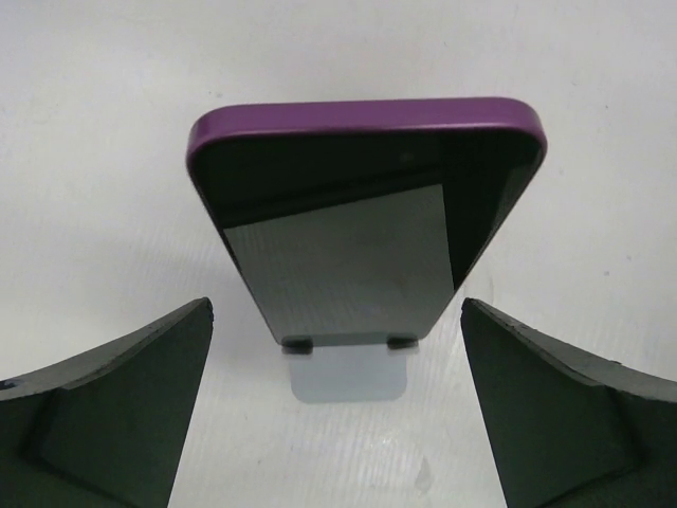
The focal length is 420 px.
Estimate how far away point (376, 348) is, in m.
0.241
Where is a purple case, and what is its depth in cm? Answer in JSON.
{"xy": [353, 211], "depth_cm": 9.8}
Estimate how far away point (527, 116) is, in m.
0.076
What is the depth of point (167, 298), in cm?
24.3
